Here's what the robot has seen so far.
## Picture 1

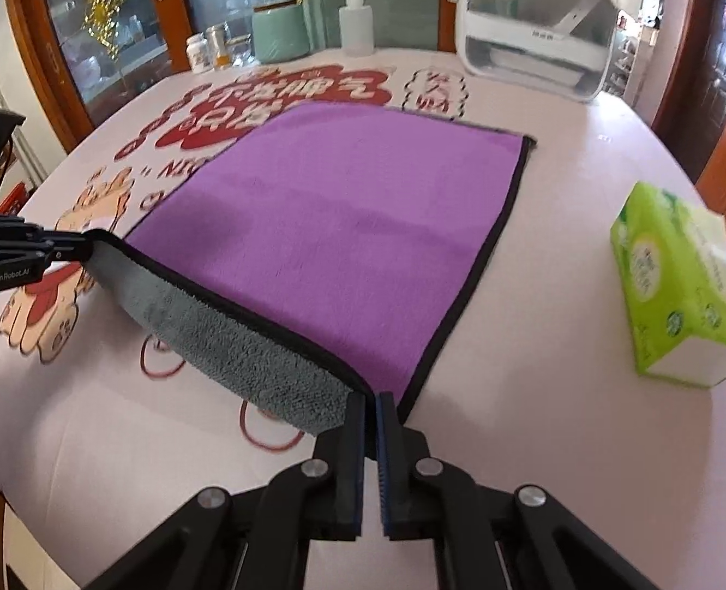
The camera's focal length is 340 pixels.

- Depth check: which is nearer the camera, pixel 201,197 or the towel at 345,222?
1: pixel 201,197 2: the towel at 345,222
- 2
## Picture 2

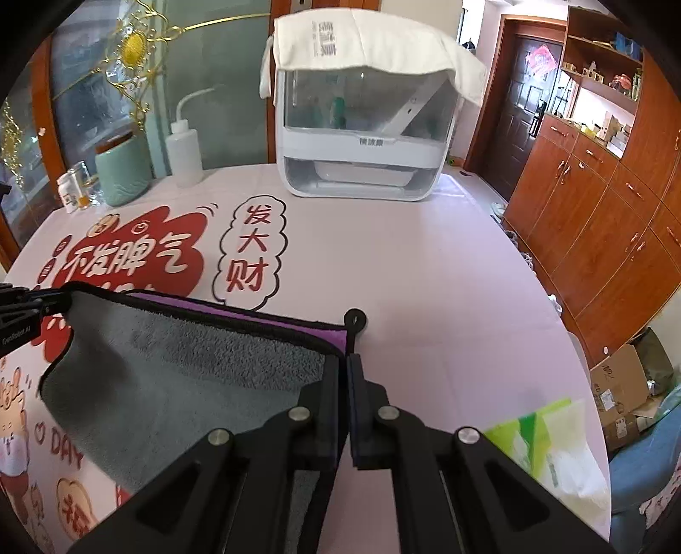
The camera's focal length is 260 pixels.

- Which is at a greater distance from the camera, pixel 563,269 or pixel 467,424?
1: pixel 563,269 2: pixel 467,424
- 1
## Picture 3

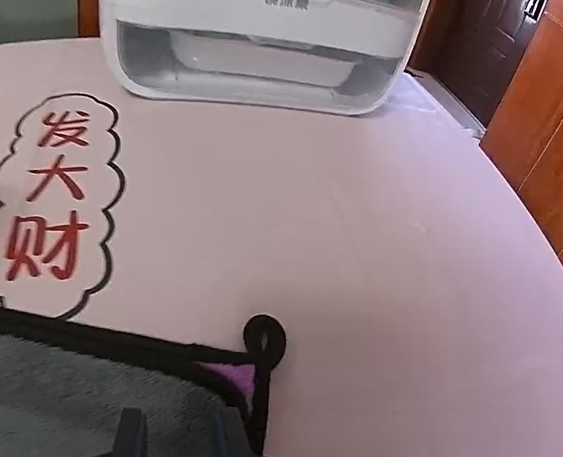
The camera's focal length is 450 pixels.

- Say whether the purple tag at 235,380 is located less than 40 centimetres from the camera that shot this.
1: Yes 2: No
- 1
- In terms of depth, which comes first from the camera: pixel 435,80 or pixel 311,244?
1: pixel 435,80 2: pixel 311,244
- 2
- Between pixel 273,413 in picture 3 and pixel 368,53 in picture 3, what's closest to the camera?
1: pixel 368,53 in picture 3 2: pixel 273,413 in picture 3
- 2
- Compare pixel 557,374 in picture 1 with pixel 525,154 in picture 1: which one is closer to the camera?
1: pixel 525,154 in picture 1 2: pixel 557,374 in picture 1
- 2
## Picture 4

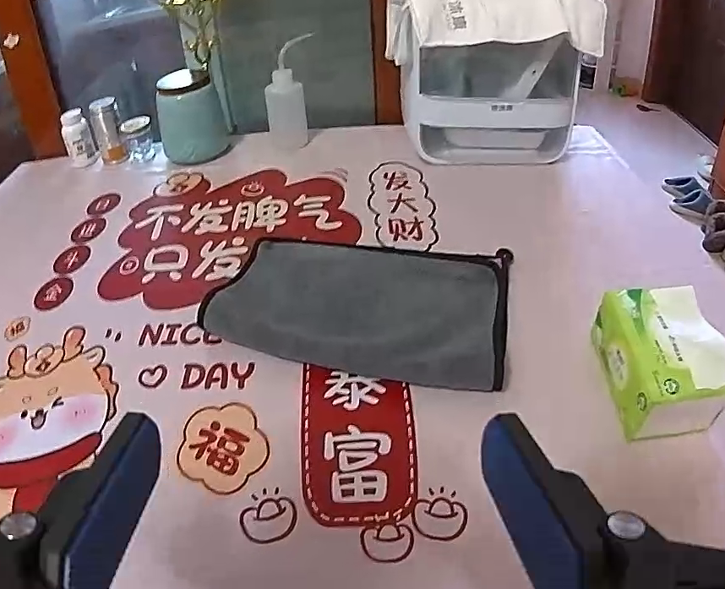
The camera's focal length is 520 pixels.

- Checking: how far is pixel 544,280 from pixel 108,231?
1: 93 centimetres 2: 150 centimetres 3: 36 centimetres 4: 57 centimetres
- 4
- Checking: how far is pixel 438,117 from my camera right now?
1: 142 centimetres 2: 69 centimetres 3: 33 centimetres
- 2
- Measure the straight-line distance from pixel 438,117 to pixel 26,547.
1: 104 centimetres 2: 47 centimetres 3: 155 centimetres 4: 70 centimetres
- 4
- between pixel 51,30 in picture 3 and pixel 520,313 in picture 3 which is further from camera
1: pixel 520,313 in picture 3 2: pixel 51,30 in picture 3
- 2
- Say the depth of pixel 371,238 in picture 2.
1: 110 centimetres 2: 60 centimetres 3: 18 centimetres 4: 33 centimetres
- 4
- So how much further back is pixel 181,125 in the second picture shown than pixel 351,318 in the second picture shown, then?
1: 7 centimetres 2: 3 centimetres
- 1
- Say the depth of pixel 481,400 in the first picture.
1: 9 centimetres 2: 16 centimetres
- 2
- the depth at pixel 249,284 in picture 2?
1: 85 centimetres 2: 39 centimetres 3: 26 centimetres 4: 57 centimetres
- 3
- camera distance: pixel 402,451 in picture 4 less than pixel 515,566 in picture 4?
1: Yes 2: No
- 2
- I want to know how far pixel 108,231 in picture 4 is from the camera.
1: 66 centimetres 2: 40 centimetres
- 1
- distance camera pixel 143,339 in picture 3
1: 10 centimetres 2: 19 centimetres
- 2
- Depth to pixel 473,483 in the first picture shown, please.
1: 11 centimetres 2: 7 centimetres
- 2
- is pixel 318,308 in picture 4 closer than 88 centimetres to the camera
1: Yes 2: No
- 1
